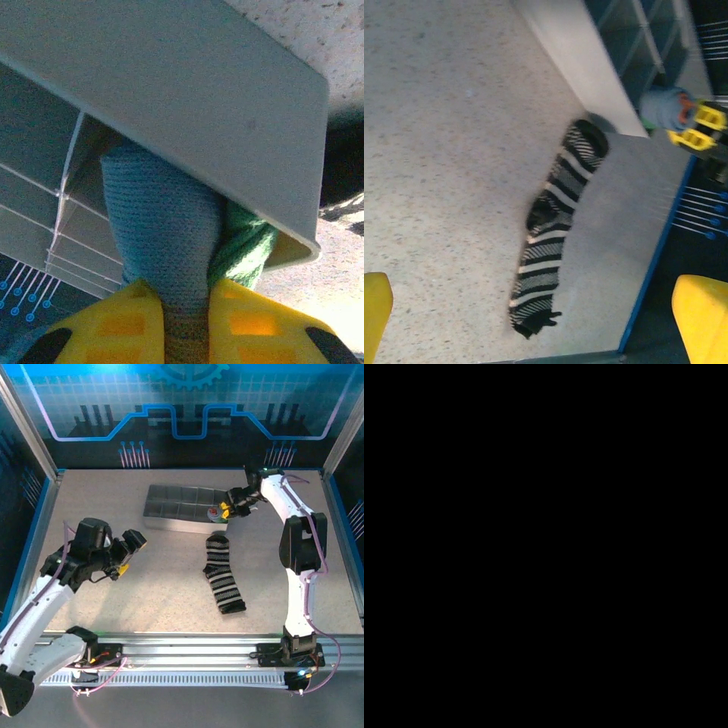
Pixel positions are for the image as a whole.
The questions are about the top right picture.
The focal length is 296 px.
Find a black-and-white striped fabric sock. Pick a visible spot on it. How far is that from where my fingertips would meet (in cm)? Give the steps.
Where the fingertips would meet: at (531, 289), depth ≈ 9.3 cm
Black-and-white striped fabric sock: at (551, 231), depth ≈ 40.5 cm
Ahead = object depth - fingertip depth = 40.5 - 9.3 = 31.2 cm
Right of the fingertips ≈ 3.2 cm
Down from the fingertips ≈ 3.4 cm
Total distance = √(ahead² + right² + down²) = √(31.2² + 3.2² + 3.4²) = 31.5 cm
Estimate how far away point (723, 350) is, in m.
0.071
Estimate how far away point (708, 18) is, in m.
0.611
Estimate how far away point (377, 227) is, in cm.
25.4
